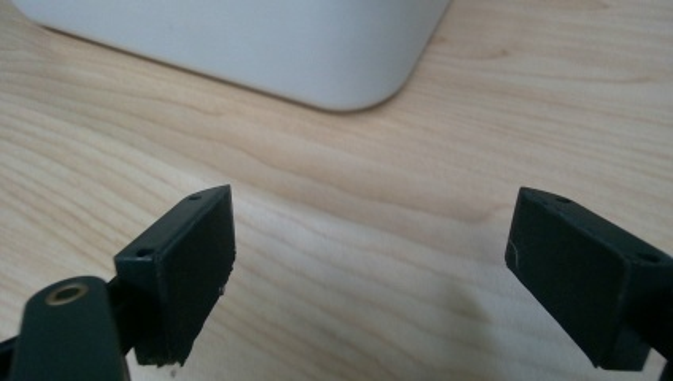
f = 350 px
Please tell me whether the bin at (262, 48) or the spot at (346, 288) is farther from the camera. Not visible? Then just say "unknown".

The more distant is the bin at (262, 48).

